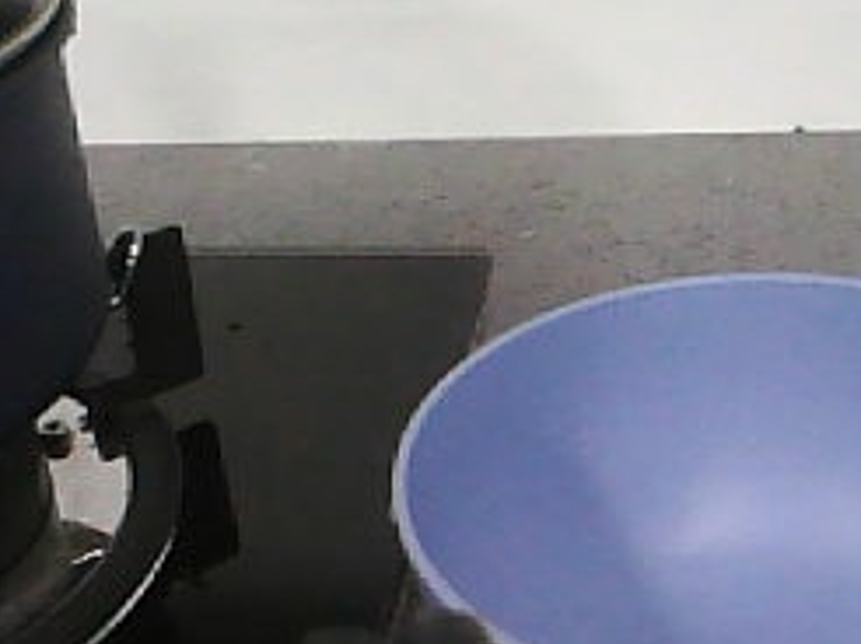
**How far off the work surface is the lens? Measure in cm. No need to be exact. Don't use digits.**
twenty-seven centimetres

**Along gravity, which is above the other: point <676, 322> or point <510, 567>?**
point <676, 322>

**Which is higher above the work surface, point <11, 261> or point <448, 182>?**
point <11, 261>

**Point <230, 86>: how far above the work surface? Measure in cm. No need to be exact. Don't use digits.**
two centimetres

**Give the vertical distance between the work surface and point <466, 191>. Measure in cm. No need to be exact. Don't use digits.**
zero centimetres

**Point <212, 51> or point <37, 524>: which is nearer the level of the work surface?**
point <37, 524>

